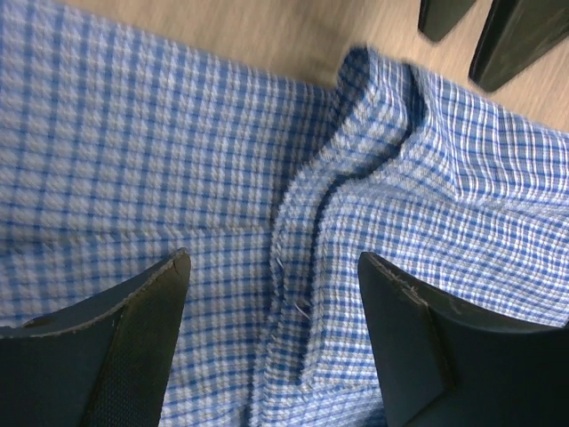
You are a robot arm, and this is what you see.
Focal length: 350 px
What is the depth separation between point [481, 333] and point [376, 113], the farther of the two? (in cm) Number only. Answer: 6.9
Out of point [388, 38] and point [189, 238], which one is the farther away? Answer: point [388, 38]
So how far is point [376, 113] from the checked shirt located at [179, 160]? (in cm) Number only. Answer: 8.6
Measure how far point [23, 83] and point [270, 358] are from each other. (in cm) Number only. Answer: 15.4
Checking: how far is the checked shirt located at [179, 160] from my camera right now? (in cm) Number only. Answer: 15.6
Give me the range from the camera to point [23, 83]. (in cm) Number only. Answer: 13.1
